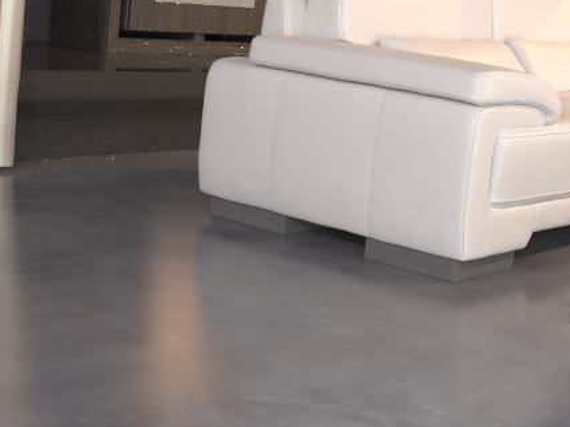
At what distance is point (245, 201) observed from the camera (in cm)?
336

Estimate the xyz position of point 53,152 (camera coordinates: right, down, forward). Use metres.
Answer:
(-0.79, -0.21, 4.18)

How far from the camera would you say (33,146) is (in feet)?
13.5

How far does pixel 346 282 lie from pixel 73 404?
3.36 ft

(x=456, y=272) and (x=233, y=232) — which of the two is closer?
(x=456, y=272)

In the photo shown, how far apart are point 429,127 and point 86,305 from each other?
0.94 meters

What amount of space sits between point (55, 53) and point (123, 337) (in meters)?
2.69

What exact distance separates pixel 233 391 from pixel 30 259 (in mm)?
918

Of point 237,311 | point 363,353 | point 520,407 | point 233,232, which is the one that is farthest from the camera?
point 233,232

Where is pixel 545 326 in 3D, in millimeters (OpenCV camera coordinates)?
(574, 250, 2625)

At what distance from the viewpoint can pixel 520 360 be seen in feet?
7.78

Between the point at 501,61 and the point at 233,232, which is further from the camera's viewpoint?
the point at 501,61

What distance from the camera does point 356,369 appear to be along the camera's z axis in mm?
2240

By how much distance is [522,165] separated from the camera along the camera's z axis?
297cm

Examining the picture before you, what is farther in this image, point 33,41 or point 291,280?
point 33,41

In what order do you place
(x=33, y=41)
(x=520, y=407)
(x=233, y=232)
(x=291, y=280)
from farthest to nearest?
1. (x=33, y=41)
2. (x=233, y=232)
3. (x=291, y=280)
4. (x=520, y=407)

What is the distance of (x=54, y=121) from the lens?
13.6ft

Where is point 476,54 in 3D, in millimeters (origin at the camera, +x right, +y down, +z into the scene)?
(600, -498, 3690)

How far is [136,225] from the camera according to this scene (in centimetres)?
327

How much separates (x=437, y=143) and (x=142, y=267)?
76cm

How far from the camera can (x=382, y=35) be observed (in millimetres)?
3519

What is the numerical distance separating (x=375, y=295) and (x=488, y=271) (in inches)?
17.0

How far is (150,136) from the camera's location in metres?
4.49
